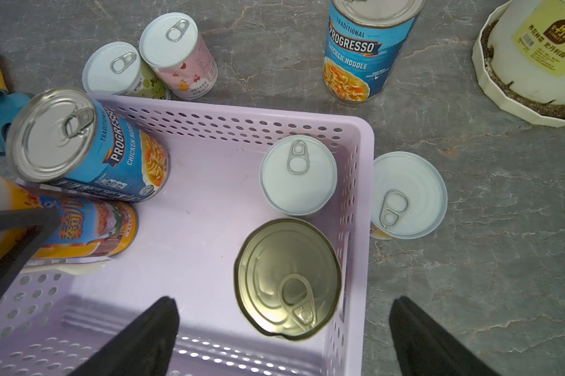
**Is the white-topped can at x=298, y=174 small enough across to fit a 20 centimetres opening? Return a boolean.**
true

**How far does the basket at x=58, y=315 lie from the point of view of this shot?**
26.0 centimetres

**The white-topped can at x=298, y=174 from the basket at x=58, y=315, distance?**
31.4 centimetres

